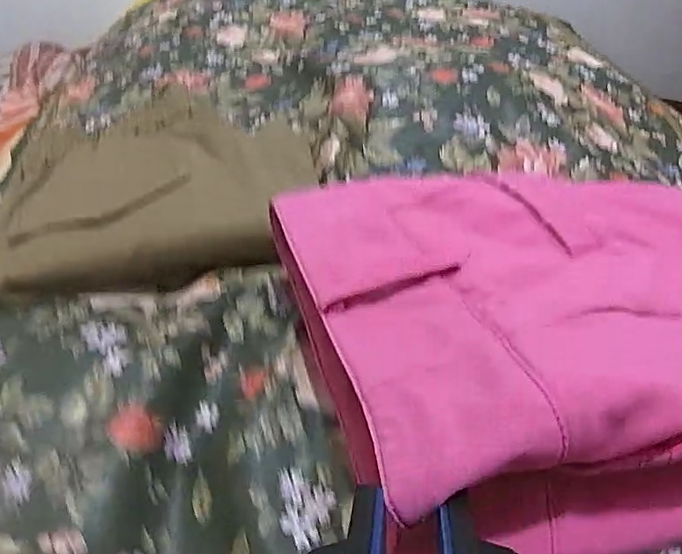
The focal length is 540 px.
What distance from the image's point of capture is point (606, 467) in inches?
4.53

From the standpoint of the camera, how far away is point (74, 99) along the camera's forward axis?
1.850 feet

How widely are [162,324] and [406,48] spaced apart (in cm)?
39.9

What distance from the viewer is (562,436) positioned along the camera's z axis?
0.111 metres

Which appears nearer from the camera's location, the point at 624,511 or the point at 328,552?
the point at 328,552

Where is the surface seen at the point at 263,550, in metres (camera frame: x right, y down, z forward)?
(-0.028, 0.089, 0.163)

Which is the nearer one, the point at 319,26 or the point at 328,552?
the point at 328,552

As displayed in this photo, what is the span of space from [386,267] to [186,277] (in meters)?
0.147

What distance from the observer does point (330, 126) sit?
39.6 cm

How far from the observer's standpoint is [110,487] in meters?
0.180

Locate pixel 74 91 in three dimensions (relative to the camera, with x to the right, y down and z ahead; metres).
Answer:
(-0.329, -0.237, 0.581)

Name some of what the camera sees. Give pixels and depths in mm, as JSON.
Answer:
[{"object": "floral bedspread", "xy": [103, 461], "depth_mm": 186}, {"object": "pink pants", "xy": [552, 328], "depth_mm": 139}]

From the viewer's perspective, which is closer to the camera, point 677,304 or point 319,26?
point 677,304

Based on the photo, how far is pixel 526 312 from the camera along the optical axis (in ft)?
0.480

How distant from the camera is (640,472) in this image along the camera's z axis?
0.122 meters

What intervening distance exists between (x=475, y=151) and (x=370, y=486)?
0.332 metres

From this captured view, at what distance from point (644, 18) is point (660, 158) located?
5.910 feet

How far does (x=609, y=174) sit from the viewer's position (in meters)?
0.390
